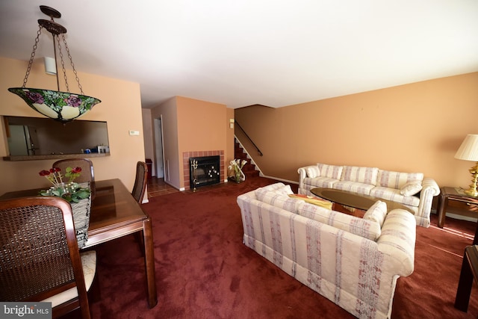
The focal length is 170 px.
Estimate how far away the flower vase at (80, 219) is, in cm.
109.5
